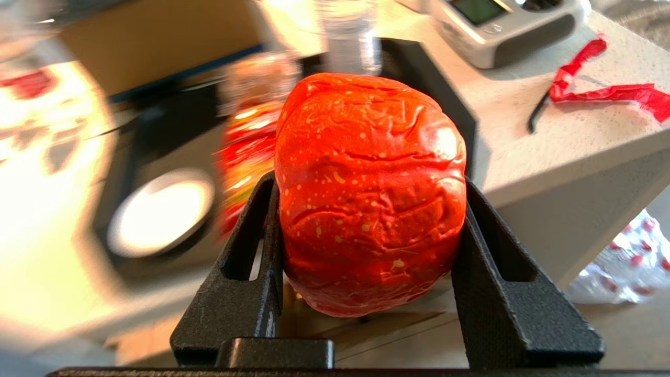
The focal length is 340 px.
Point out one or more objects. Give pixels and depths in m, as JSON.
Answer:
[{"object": "counter", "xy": [555, 121], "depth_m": 0.362}]

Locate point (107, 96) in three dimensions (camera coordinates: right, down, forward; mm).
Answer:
(-354, -147, 528)

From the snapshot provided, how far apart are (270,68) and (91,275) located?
33.3 centimetres

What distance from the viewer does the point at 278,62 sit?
0.47m

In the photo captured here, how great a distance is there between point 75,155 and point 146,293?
0.32 meters

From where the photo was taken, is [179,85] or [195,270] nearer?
[195,270]

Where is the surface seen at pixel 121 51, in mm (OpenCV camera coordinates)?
(-310, -203, 493)

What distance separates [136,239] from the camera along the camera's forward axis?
37.7 centimetres

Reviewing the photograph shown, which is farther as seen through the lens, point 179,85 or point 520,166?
point 179,85

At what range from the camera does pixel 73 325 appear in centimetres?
33.9

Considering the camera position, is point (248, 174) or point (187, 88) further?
point (187, 88)

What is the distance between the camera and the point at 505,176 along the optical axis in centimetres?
33.7

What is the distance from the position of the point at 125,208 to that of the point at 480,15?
49.6 centimetres

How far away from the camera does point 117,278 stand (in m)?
0.36

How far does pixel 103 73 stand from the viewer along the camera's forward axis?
50.5cm

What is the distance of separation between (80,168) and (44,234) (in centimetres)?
11.3

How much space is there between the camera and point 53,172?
0.51 meters

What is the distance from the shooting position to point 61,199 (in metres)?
0.47
